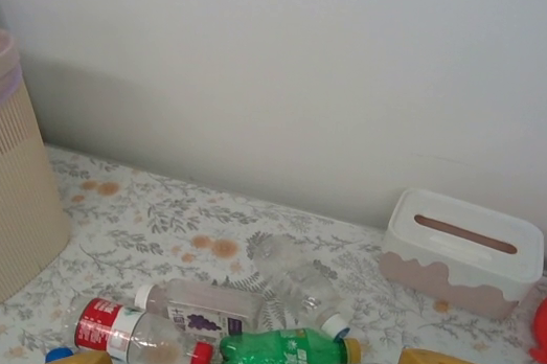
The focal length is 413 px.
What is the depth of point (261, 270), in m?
0.591
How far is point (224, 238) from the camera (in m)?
0.659
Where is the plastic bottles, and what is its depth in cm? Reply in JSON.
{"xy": [282, 359], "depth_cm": 44.6}
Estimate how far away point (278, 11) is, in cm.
56.3
